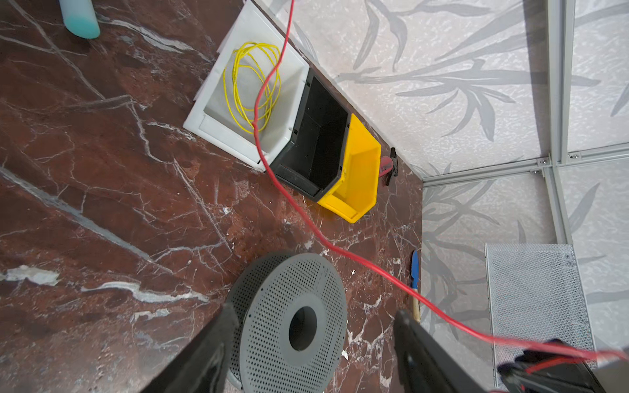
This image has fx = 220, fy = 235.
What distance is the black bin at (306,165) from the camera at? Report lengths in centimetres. 45.0
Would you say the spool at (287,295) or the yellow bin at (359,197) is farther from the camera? yellow bin
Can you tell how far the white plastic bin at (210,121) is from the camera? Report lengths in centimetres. 28.2
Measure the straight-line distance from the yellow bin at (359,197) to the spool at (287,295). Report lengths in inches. 10.8
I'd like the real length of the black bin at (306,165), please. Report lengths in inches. 7.2
